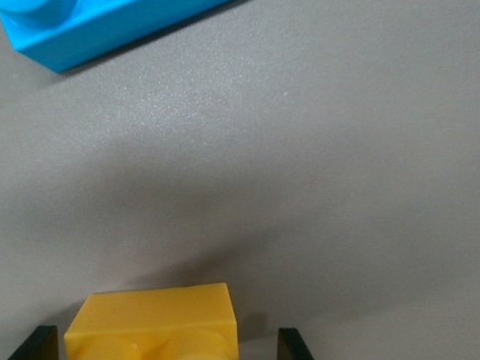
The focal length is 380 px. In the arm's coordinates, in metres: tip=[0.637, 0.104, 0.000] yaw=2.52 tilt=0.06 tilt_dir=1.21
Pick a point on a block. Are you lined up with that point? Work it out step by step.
Block: at (151, 355)
Where the gripper would land: (169, 336)
Offset right in the image ~ -0.005 m
Offset up in the image ~ 0.009 m (measured in the arm's xy plane; from this camera angle, the point appears below the landing spot)
Image right, in the arm's axes = (cos(yaw), sin(yaw)) = (cos(2.52), sin(2.52)) = (-0.813, 0.582)
Image up, in the arm's axes = (-sin(yaw), cos(yaw)) = (-0.582, -0.813)
Move = offset right * image right + offset up * image up = -0.005 * (-0.813, 0.582) + 0.009 * (-0.582, -0.813) = (-0.001, -0.010) m
Target = tip + move = (0.637, 0.104) + (-0.001, -0.010) = (0.636, 0.094) m
Distance to move = sqrt((-0.001)**2 + (-0.010)**2) = 0.010 m
Lined up (within 0.02 m)? 0.010 < 0.02, so yes
